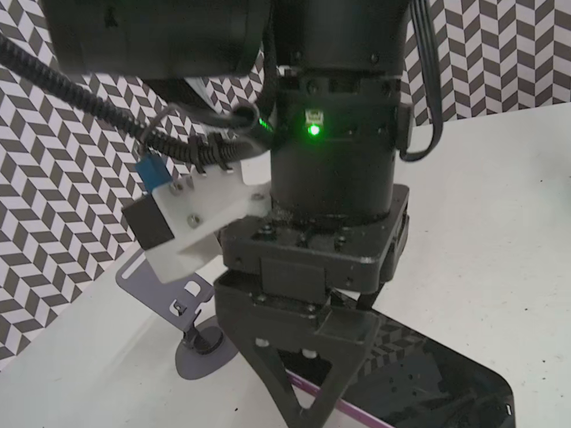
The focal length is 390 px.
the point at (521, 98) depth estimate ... 63.8 centimetres
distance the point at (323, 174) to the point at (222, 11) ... 6.5 centimetres
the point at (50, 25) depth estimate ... 10.8 centimetres
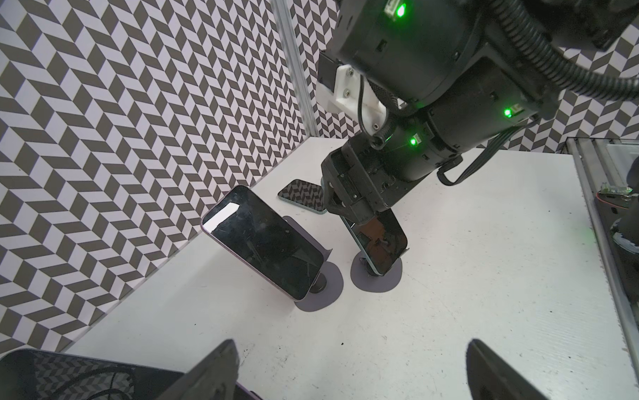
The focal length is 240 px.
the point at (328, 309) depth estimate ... 33.9 centimetres
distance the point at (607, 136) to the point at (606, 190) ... 22.4 centimetres
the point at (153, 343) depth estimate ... 37.7 centimetres
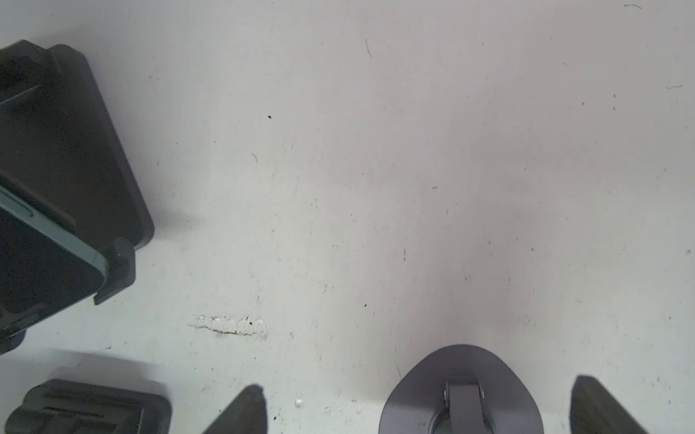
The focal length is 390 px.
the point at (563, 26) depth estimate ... 21.3 centimetres
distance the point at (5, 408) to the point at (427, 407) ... 21.8 centimetres
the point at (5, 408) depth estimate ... 23.5 centimetres
